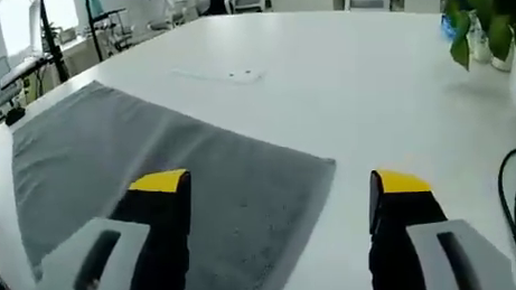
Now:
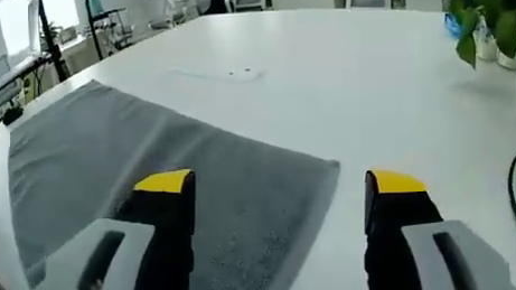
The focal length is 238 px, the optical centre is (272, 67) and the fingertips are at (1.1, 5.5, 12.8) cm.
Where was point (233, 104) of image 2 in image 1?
[233, 105]
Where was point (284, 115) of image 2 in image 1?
[284, 116]
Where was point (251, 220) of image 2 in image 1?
[252, 214]
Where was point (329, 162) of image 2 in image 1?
[325, 160]
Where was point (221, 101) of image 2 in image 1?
[221, 102]
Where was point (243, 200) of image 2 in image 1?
[244, 197]
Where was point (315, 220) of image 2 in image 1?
[312, 214]
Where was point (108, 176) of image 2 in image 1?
[112, 176]
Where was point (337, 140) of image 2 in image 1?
[335, 139]
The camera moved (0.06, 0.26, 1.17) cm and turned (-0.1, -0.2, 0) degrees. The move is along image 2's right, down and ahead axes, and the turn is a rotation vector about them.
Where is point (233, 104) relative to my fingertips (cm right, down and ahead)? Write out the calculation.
Match in image 1: (233, 105)
Lens distortion: small
With the camera's turn undone = (233, 105) rotated by (0.1, 0.2, 0) degrees = (234, 105)
Disparity in x = 234 - 233 = 1 px, too small to triangulate
Depth ≈ 35.1 cm
Right of the camera ≈ -5.9 cm
Down from the camera ≈ 5.6 cm
Offset = (right, down, depth) - fingertips = (-5.9, 5.6, 35.1) - (1.1, 5.5, 12.8) = (-7.0, 0.1, 22.3) cm
Between the fingers? no
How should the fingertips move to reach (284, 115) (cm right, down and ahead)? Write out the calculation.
Match in image 1: (284, 116)
Lens distortion: small
With the camera's turn undone = (284, 116) rotated by (0.1, 0.2, 0) degrees = (285, 116)
Disparity in x = 285 - 284 = 1 px, too small to triangulate
Depth ≈ 30.7 cm
Right of the camera = (x - centre x) × depth / focal length = (284 - 272) × 30.7 / 238 = 1.5 cm
Down from the camera = (y - centre y) × depth / focal length = (115 - 67) × 30.7 / 238 = 6.2 cm
Offset = (right, down, depth) - fingertips = (1.5, 6.2, 30.7) - (1.1, 5.5, 12.8) = (0.4, 0.7, 17.9) cm
Between the fingers? no
